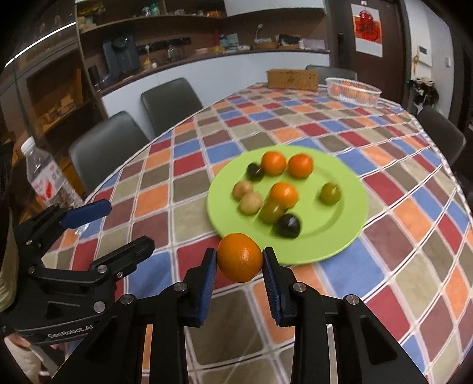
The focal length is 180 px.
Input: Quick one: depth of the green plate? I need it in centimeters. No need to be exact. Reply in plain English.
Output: The depth is 17 cm.
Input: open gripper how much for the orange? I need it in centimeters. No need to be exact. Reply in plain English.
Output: 3 cm or so.
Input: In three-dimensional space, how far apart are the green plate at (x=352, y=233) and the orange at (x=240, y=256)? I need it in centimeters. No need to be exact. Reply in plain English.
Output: About 14 cm.
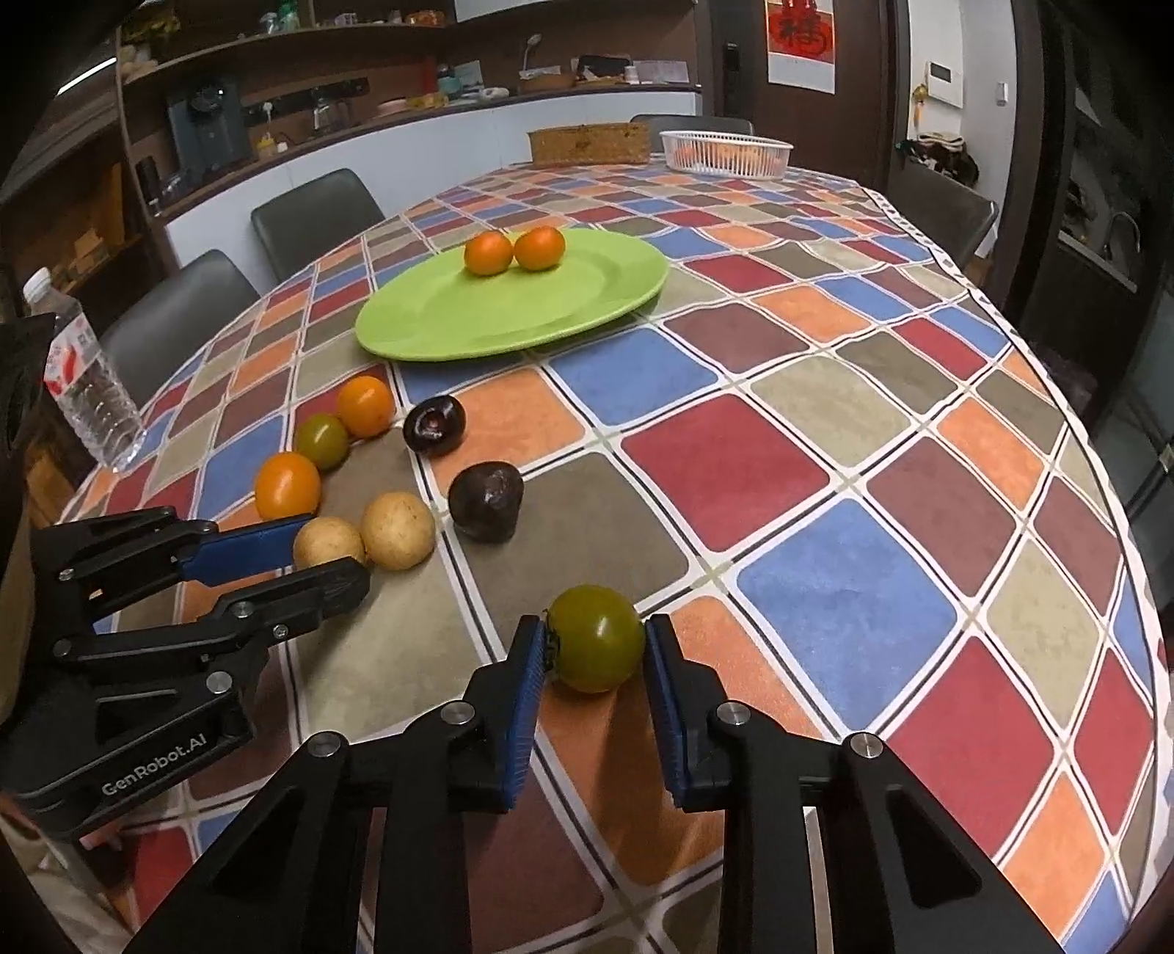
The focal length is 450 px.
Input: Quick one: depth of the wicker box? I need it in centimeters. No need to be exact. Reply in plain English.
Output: The depth is 73 cm.
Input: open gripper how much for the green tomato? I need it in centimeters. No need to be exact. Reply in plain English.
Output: 2 cm or so.
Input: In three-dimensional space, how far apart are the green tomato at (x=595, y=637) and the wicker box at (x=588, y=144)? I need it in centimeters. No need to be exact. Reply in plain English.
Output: About 101 cm.
